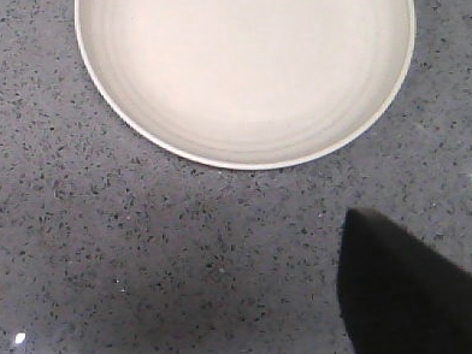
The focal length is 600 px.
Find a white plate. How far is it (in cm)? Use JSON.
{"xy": [245, 10], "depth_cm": 36.7}
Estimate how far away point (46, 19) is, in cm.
37.3
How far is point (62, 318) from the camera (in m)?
0.311
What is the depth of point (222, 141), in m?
0.333
